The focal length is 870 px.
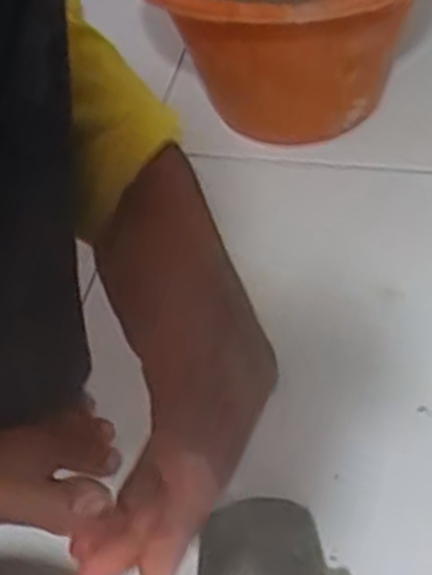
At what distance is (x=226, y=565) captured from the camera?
0.45 metres

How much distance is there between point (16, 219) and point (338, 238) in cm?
31.3

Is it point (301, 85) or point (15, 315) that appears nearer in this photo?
point (15, 315)

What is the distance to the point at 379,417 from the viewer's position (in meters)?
0.58

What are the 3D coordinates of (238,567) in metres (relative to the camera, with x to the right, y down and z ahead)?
(0.012, 0.140, 0.444)

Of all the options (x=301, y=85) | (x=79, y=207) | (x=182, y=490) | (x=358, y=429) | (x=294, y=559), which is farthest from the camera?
(x=301, y=85)

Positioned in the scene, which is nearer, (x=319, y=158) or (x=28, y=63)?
(x=28, y=63)

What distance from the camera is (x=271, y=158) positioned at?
72.5cm

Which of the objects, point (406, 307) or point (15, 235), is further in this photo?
point (406, 307)

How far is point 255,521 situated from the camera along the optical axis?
1.556 feet

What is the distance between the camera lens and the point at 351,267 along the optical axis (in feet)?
2.14

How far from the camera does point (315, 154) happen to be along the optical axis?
72.4 centimetres

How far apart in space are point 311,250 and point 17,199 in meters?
0.30

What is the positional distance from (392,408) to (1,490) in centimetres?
25.0

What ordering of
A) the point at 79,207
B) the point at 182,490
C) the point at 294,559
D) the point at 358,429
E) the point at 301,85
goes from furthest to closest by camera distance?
1. the point at 301,85
2. the point at 358,429
3. the point at 294,559
4. the point at 79,207
5. the point at 182,490

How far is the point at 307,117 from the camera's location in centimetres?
72.6

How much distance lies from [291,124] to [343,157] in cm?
6.3

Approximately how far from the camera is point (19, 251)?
1.428 feet

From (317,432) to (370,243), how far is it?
0.15 m

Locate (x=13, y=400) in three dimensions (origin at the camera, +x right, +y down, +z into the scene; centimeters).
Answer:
(-11.4, 6.3, 50.4)

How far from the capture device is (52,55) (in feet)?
1.08

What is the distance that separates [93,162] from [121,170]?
1.2 cm

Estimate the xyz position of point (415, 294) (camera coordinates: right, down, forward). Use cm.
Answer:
(14.5, 0.5, 62.9)
